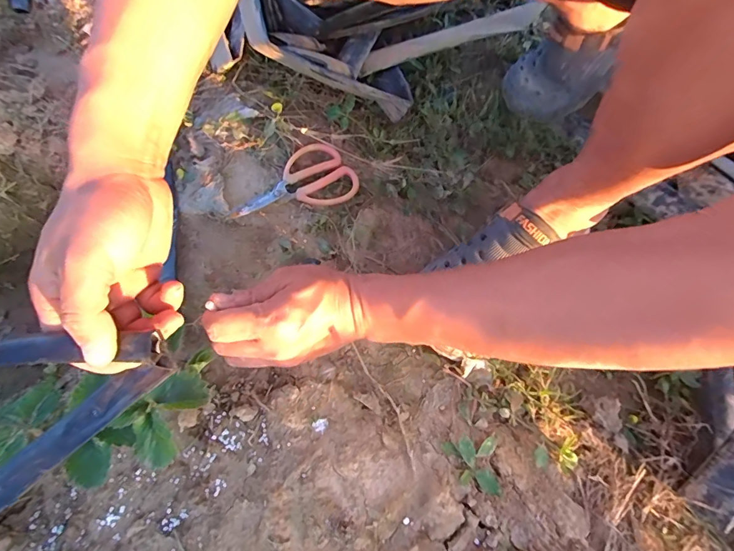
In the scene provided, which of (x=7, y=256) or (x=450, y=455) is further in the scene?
(x=7, y=256)

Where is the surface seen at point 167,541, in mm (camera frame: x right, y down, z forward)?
(-153, 205, 315)

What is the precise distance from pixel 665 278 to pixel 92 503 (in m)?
0.433

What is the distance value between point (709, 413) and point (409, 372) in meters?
0.314

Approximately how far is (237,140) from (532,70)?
1.423 ft

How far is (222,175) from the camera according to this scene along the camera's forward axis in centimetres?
50.8

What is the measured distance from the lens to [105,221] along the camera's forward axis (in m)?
0.224

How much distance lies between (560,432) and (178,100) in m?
0.434

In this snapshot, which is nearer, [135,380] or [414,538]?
[135,380]

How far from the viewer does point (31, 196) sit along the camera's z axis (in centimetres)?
55.4

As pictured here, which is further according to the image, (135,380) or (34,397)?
(34,397)

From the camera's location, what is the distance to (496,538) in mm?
328

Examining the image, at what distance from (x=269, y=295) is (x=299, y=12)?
436 millimetres

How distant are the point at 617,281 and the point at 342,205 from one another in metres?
0.342

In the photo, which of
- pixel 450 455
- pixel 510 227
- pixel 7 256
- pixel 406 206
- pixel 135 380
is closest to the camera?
pixel 135 380

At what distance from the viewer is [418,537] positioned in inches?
12.56

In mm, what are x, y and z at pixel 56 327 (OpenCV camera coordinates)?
(-183, 31, 241)

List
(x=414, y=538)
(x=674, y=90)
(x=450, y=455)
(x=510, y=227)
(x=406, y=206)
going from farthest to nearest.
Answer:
(x=406, y=206) > (x=510, y=227) > (x=450, y=455) > (x=414, y=538) > (x=674, y=90)

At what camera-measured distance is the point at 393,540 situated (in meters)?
0.318

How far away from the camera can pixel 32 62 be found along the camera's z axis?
0.613 m

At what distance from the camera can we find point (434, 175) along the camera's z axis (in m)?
0.562

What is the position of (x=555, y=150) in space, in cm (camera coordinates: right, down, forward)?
(27.2, -18.0, 59.6)

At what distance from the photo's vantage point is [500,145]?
60.7cm
